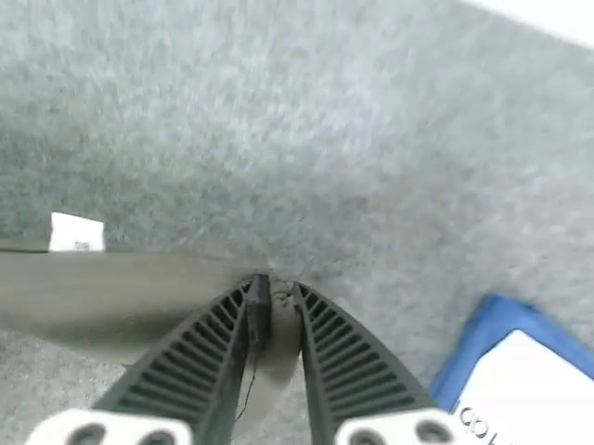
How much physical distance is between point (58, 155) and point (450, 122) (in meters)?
0.303

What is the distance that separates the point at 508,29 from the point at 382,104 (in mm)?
141

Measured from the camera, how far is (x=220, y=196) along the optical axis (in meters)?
0.311

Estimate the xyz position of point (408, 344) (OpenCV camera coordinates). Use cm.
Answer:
(7.9, 9.4, 32.3)

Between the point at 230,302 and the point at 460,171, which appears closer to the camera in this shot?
the point at 230,302

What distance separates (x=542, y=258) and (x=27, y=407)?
399mm

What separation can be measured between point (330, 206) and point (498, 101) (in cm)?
17.7

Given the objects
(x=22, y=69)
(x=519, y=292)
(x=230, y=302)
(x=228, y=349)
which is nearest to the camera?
(x=228, y=349)

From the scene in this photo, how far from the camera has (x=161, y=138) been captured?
1.013ft

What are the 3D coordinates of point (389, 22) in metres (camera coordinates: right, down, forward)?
(0.070, -0.168, 0.351)

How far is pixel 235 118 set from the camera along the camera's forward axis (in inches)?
12.60

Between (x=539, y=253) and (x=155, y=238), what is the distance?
1.012 ft

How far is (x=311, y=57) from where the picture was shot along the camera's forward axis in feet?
1.102

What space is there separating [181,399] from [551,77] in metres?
0.414

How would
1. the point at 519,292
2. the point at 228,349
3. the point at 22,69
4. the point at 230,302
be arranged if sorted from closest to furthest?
1. the point at 228,349
2. the point at 230,302
3. the point at 22,69
4. the point at 519,292

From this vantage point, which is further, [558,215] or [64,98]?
[558,215]

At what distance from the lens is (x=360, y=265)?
1.063ft

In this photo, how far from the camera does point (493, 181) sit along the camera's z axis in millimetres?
353

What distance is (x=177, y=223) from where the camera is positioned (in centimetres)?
30.4

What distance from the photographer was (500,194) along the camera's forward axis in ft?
1.156

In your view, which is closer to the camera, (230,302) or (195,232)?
(230,302)

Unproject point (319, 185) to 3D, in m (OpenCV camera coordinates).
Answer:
(0.011, -0.029, 0.325)

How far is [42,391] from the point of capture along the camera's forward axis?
0.274m
